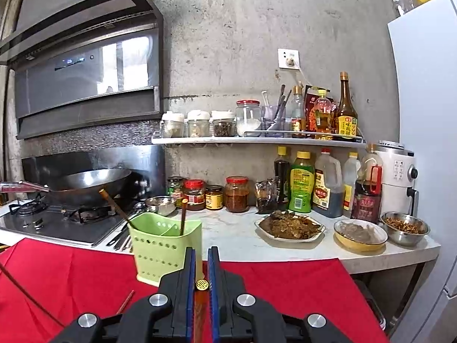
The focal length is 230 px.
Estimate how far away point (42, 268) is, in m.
0.486
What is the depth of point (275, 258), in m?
0.552
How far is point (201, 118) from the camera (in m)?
0.779
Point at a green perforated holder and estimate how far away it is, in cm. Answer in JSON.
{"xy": [160, 249], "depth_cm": 42.6}
